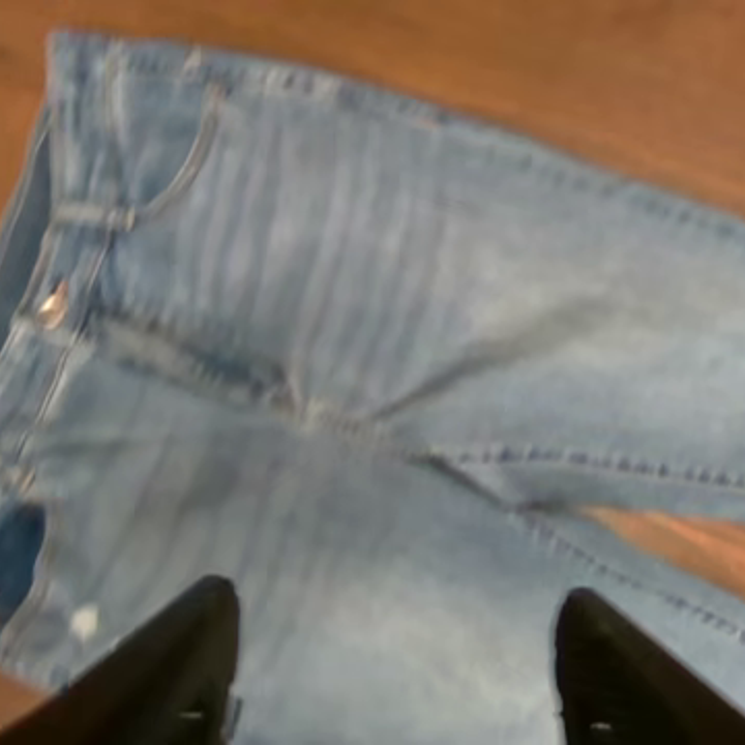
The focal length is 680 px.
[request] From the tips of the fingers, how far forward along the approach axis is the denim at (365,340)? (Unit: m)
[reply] Looks like 0.331 meters.
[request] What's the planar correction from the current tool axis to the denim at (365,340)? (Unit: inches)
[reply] Move the gripper 0.9 inches to the left and 4.0 inches down.
